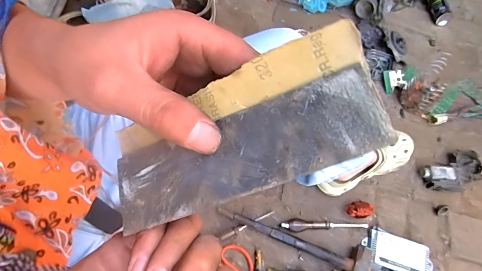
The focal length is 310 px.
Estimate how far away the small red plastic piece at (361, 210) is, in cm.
74.1
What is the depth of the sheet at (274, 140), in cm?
14.5
